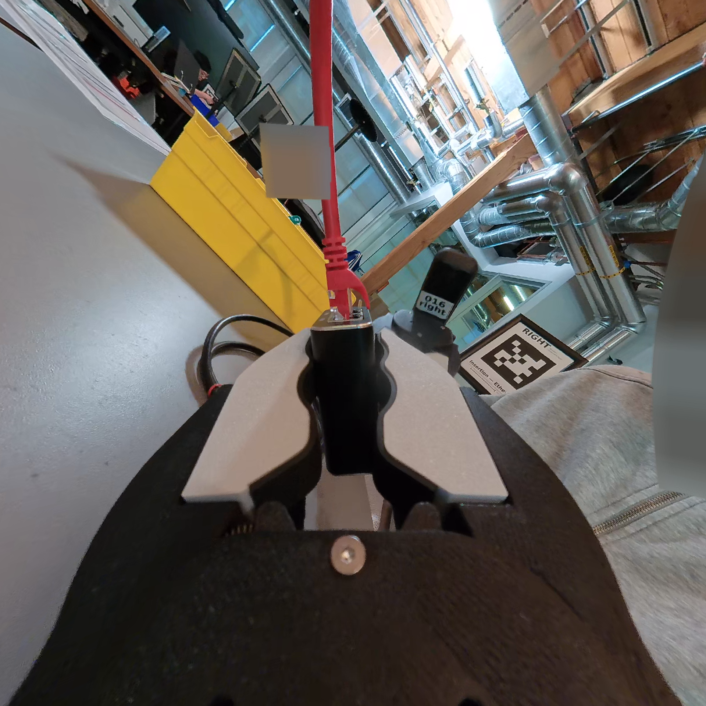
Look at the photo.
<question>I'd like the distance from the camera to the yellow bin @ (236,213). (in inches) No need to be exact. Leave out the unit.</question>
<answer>14</answer>
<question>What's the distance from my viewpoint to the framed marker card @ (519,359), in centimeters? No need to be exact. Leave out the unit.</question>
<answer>93</answer>
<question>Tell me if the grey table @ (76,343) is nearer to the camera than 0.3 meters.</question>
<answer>Yes</answer>
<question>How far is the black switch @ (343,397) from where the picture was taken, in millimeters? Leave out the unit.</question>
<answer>105</answer>
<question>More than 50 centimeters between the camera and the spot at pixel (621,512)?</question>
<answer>No</answer>
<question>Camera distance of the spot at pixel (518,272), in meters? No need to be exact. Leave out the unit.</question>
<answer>3.69</answer>
